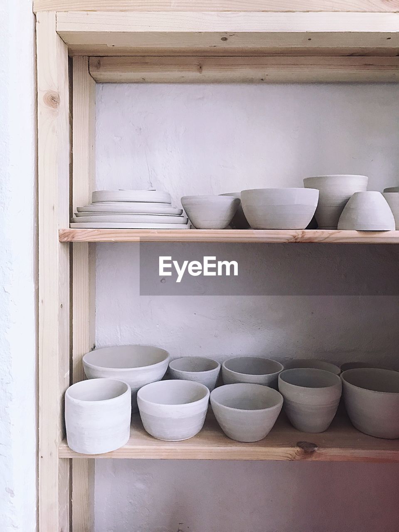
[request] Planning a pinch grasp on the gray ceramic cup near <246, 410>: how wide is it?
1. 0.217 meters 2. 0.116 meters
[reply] 2. 0.116 meters
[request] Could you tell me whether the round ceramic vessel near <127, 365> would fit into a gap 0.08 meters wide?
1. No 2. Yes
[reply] 1. No
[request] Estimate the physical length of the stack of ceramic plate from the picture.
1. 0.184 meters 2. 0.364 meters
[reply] 1. 0.184 meters
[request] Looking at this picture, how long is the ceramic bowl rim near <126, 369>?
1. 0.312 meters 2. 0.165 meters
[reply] 2. 0.165 meters
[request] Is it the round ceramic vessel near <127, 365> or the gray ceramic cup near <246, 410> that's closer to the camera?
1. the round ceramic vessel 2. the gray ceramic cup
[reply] 2. the gray ceramic cup
